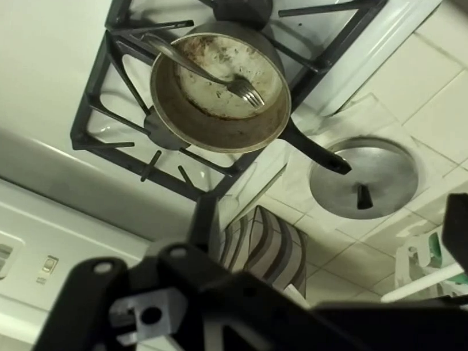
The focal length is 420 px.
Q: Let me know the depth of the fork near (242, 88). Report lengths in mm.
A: 523
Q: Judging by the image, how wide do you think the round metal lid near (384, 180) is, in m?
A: 0.156
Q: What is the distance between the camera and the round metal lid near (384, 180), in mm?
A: 600
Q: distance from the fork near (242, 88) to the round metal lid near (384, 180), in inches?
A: 9.7
